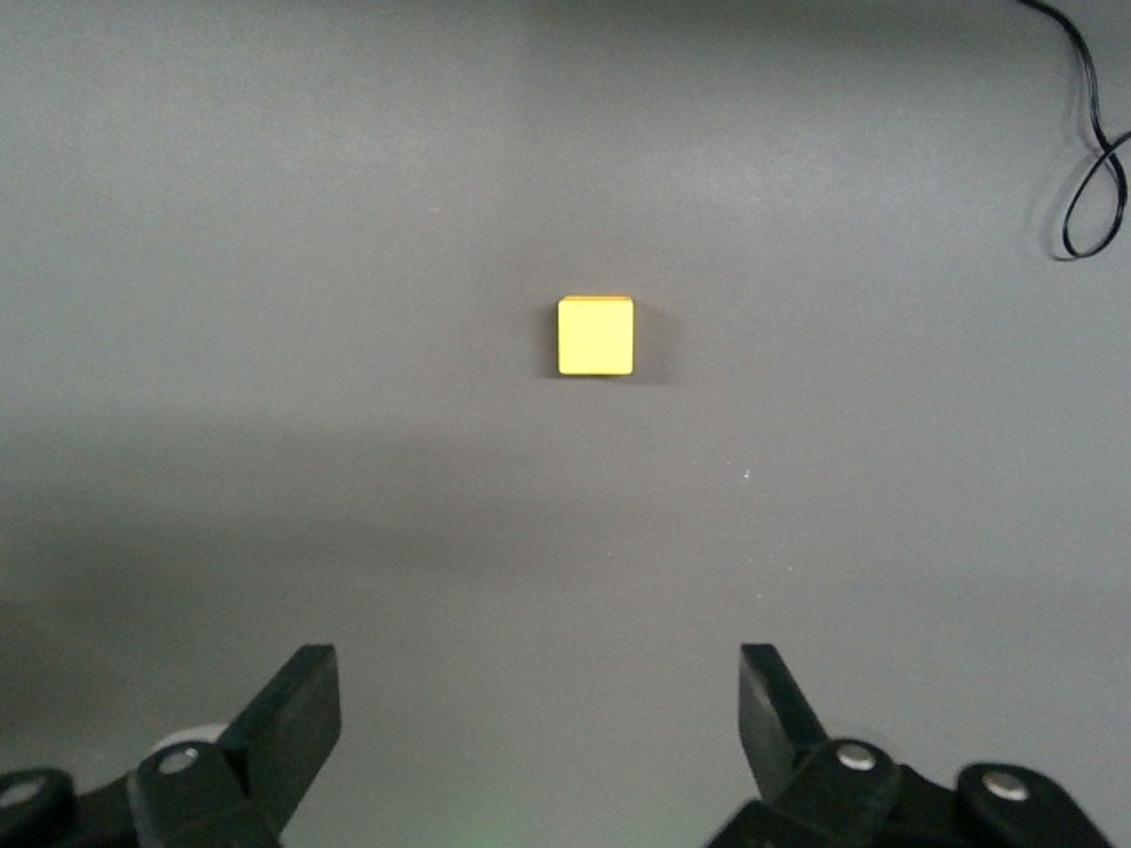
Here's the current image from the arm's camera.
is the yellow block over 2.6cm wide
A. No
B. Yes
B.
